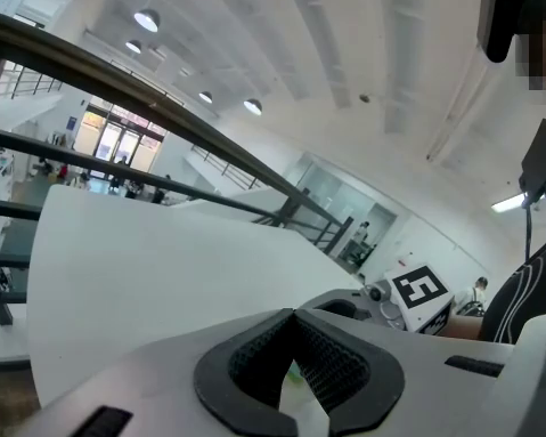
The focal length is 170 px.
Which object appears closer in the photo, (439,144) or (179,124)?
(179,124)

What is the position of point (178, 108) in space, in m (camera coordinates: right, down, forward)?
(-0.268, -0.306, 0.412)

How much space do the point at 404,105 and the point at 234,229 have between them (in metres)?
4.179

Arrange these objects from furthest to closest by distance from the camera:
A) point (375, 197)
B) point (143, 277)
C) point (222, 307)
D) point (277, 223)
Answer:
point (375, 197) → point (277, 223) → point (222, 307) → point (143, 277)

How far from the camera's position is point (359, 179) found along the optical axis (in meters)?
3.951

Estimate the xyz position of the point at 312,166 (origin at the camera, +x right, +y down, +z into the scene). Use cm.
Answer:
(145.6, -195.7, 612.6)

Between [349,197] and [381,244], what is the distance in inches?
75.45

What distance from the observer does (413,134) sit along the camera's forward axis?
312.5cm

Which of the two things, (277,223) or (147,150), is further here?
(147,150)

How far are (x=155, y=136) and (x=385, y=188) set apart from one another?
340.19 inches

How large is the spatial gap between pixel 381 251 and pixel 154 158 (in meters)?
9.466

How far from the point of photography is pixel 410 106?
8.217 feet

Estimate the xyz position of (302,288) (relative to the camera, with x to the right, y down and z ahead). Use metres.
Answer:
(0.099, 0.238, 0.554)

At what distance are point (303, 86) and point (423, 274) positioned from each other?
227.56 inches

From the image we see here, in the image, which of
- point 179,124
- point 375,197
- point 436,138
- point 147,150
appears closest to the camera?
point 179,124

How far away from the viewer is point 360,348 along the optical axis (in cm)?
5.6

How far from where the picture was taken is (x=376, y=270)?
14.999 feet

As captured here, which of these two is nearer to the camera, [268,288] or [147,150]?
[268,288]

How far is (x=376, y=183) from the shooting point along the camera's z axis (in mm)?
3724

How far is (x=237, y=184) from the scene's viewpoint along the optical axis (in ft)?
19.369

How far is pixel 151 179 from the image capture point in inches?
21.23

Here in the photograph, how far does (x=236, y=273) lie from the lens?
421 mm

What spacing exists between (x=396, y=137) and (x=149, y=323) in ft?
17.076
